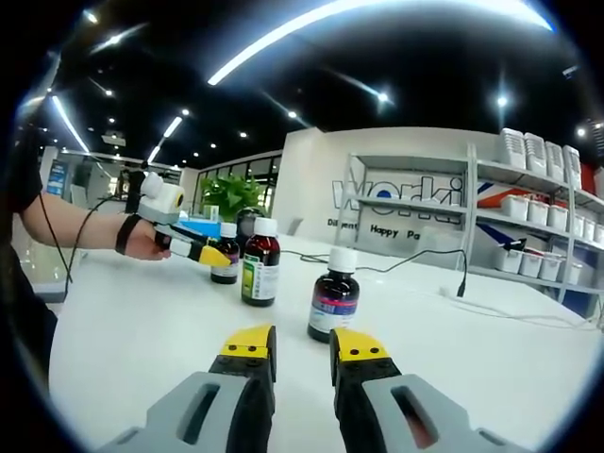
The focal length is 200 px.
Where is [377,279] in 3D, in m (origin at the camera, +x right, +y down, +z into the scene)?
(0.168, 0.119, 0.479)

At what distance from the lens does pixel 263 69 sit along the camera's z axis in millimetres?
1912

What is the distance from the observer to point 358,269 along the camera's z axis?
576 millimetres

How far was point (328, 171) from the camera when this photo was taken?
316.0 cm

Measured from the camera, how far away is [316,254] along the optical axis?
745 mm

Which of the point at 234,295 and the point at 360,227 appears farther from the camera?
the point at 360,227

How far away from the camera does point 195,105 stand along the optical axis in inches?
105.57

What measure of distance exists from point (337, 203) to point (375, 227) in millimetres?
728

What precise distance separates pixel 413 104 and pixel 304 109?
5.576ft

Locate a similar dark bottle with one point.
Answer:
(332, 302)

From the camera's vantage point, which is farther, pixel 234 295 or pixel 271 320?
pixel 234 295

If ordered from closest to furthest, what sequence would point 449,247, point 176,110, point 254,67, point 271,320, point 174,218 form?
point 271,320 → point 174,218 → point 449,247 → point 254,67 → point 176,110

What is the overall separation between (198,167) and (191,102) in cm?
387.9

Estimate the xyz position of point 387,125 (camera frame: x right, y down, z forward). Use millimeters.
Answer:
(1201, -1681, 2649)

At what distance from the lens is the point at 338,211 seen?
3058 mm

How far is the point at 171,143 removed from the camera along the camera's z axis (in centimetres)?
430.4

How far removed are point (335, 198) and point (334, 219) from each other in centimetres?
32.9

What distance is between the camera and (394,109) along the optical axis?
2236 mm

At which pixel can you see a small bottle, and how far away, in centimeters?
(224, 277), 30.3 centimeters
